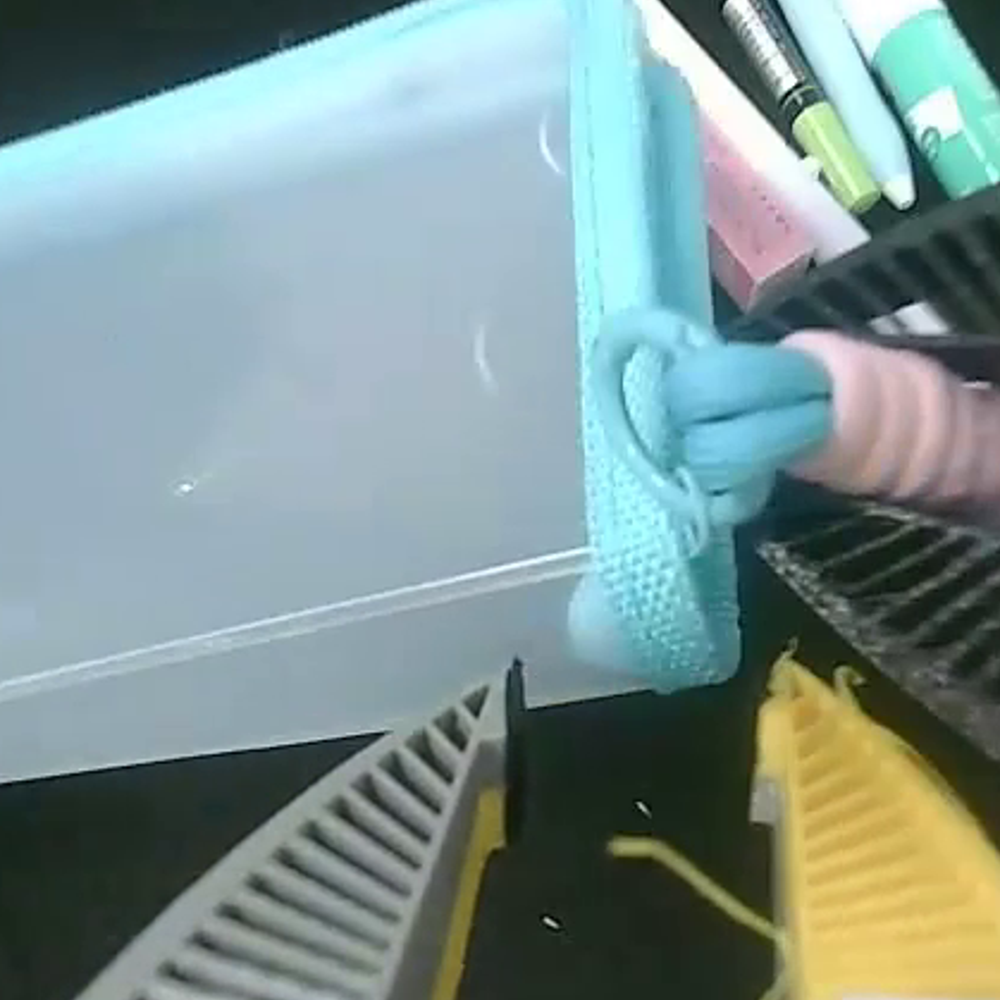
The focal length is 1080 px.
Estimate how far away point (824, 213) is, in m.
0.257
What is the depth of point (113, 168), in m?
0.257
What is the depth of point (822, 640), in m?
0.226
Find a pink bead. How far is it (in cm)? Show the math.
Pixel: (929, 442)
Opposite edges: (893, 499), (928, 360)
Apparent size = sqrt((928 - 893)^2 + (499 - 360)^2) = 143 px
Physical size: about 1.5 cm
Depth = focal length * physical size / apparent size = 1080 * 1.5 / 143 = 11.3 cm
